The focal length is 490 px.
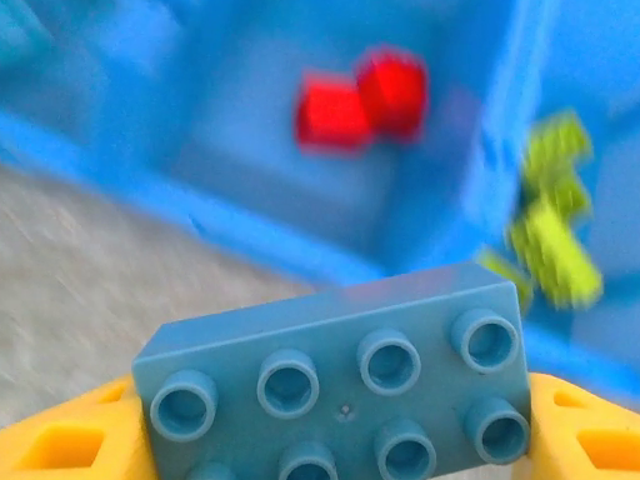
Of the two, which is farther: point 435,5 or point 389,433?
point 435,5

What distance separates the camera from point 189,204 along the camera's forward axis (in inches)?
9.08

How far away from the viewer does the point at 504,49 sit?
0.737 feet

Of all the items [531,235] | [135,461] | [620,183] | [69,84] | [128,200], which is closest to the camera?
[135,461]

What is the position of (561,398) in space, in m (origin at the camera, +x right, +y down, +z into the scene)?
(0.041, 0.027, 0.082)

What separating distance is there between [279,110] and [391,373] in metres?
0.25

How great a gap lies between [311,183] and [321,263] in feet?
0.26

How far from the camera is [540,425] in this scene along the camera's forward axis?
0.07m

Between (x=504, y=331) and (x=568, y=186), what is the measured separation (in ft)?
0.94

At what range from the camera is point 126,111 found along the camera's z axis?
19.4cm

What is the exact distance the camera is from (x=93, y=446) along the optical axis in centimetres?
7.1

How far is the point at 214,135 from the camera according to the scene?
29.5 cm

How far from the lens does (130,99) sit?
0.622 ft

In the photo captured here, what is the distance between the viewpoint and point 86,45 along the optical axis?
0.29 m

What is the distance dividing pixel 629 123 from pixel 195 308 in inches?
13.13

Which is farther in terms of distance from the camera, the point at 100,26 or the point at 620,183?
the point at 620,183

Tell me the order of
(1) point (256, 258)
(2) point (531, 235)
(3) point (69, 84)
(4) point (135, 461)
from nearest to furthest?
1. (4) point (135, 461)
2. (1) point (256, 258)
3. (3) point (69, 84)
4. (2) point (531, 235)

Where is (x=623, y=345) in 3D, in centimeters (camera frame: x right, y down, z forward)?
(17.8, 6.2, 28.3)

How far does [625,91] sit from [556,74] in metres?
0.05

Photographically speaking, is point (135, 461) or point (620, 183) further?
point (620, 183)

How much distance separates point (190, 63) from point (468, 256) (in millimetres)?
154

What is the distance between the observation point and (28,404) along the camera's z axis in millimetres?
247

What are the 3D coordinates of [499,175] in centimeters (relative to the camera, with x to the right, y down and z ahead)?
(7.7, -2.8, 20.9)
